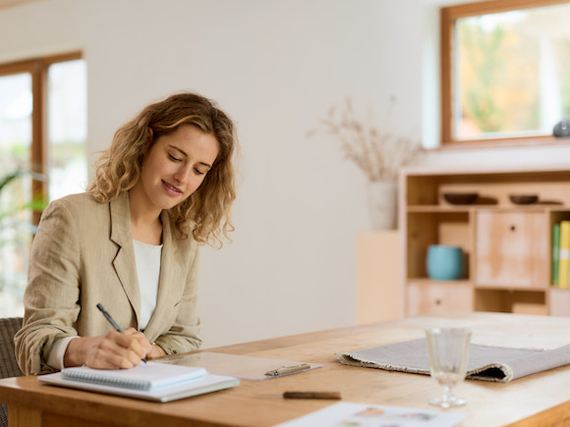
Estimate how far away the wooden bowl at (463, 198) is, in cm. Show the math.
Edge pixels: (443, 197), (479, 196)
Physical span ≈ 18.5 cm
Apparent span = √((479 - 443)² + (197 - 196)²) = 36 px
Focal length ≈ 840 px
Distance = focal length · physical span / apparent span = 840 · 18.5 / 36 = 431.7 cm
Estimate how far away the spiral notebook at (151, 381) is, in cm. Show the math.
Edge pixels: (39, 377), (238, 384)
Physical span ≈ 35.5 cm
Apparent span = √((238 - 39)² + (384 - 377)²) = 199 px
Distance = focal length · physical span / apparent span = 840 · 35.5 / 199 = 149.8 cm
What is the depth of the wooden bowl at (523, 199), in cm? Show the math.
Edge pixels: (509, 199), (539, 199)
Physical span ≈ 14.6 cm
Apparent span = 539 - 509 = 30 px
Distance = focal length · physical span / apparent span = 840 · 14.6 / 30 = 408.8 cm
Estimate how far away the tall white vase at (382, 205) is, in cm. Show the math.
Edge pixels: (382, 181), (382, 230)
Physical span ≈ 27.6 cm
Apparent span = 230 - 181 = 49 px
Distance = focal length · physical span / apparent span = 840 · 27.6 / 49 = 473.1 cm
